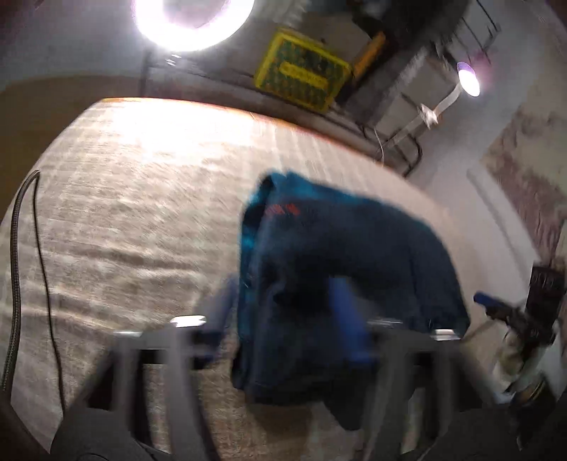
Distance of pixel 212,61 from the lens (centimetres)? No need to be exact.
71 cm
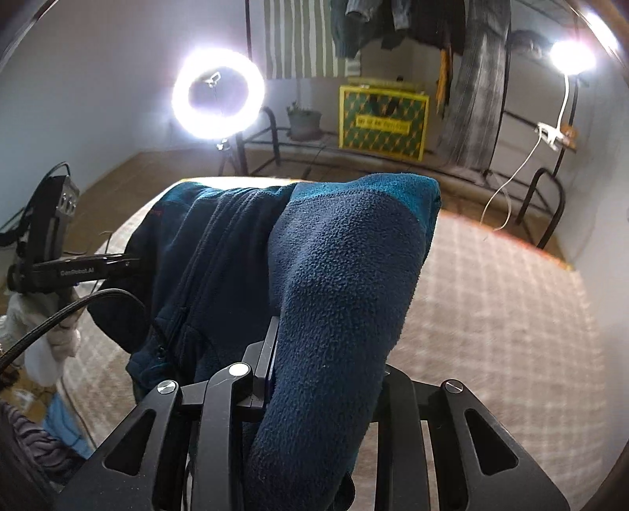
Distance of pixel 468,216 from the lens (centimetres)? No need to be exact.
99 cm
